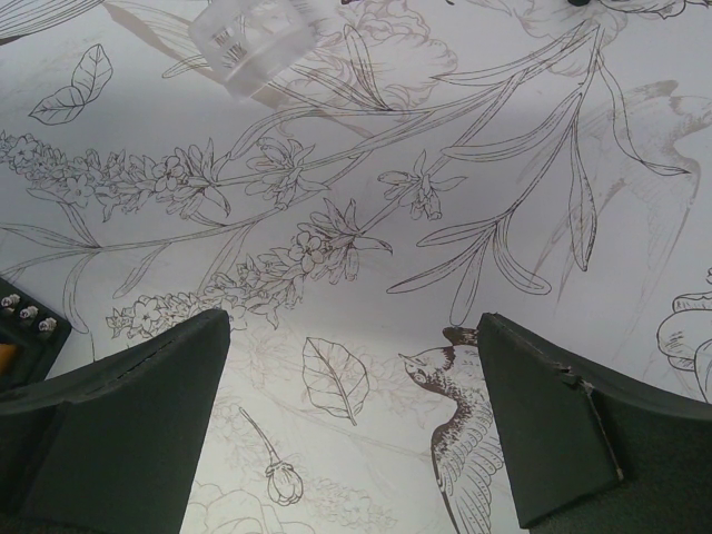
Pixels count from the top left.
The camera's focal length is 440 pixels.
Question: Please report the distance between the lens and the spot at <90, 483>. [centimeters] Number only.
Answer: 7.4

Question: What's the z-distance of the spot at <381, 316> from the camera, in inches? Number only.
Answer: 9.0

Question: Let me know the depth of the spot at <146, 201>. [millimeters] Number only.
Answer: 263

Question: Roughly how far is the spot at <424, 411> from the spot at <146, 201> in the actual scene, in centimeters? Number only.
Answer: 20.1

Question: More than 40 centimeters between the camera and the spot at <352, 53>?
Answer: no

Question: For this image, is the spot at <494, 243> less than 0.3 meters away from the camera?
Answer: yes

